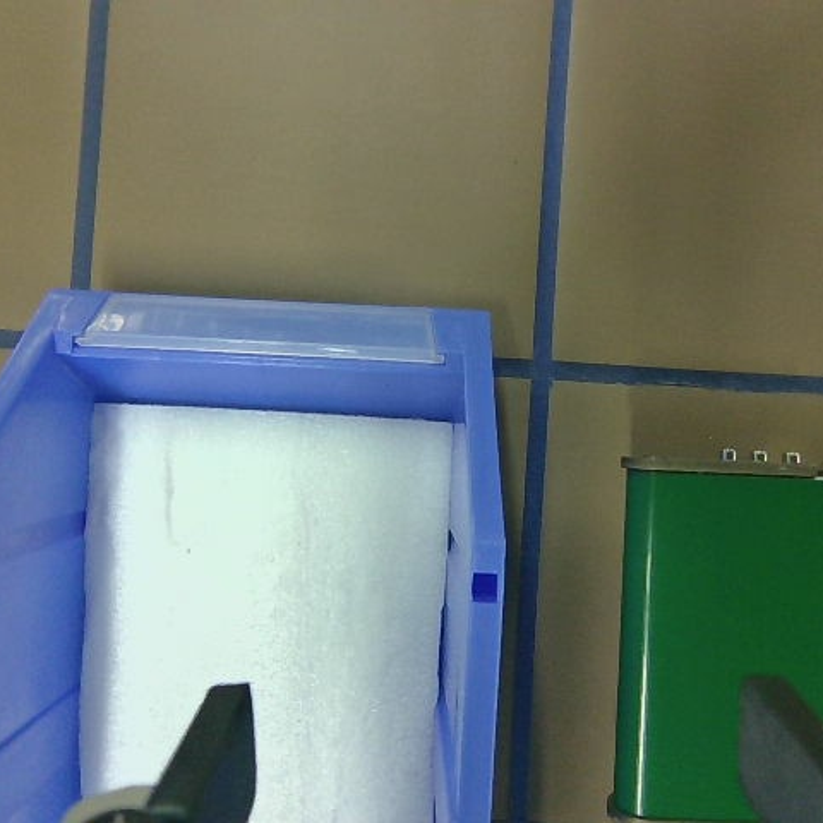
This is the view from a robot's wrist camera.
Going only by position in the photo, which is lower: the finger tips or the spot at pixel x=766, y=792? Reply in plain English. In the photo, the spot at pixel x=766, y=792 appears lower than the finger tips.
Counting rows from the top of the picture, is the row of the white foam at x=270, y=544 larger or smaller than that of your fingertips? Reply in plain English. The row number is smaller for the white foam at x=270, y=544.
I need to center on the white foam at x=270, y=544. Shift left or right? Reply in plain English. Aligning the TCP with the white foam at x=270, y=544 requires a shift to the left.
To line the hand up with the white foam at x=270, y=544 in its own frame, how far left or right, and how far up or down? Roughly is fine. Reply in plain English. The in-plane displacement from the gripper axis to the white foam at x=270, y=544 amounts to 9 cm to the left and 3 cm down.
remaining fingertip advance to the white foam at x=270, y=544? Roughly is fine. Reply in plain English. In the pointing direction, the distance still to close between the jaws and the white foam at x=270, y=544 is 21 cm.
